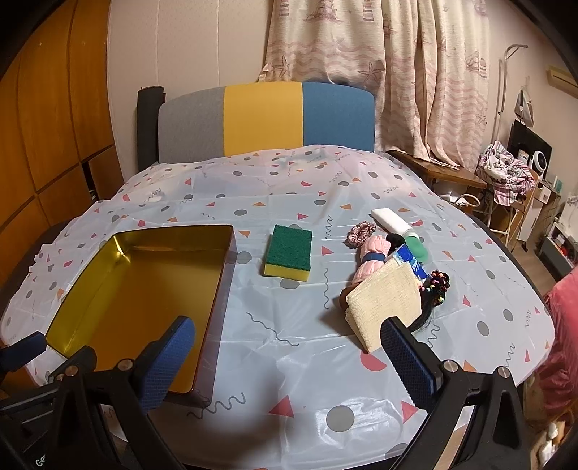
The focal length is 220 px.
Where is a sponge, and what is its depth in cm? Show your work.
Position in the image: (288, 252)
Edges: (267, 249), (310, 256)
Size in pixels = √((310 - 267)² + (256 - 249)²) = 44 px
Physical size ≈ 7.0 cm
Depth = focal length · physical size / size in pixels = 220 · 7.0 / 44 = 35.0 cm
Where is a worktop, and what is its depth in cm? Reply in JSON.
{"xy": [289, 362], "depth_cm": 23.5}
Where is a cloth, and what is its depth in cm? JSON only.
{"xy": [387, 297], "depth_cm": 24.9}
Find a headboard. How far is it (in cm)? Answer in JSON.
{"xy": [264, 119], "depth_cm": 91.0}
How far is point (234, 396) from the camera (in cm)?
19.8
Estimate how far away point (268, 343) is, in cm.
25.5
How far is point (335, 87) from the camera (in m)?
0.87
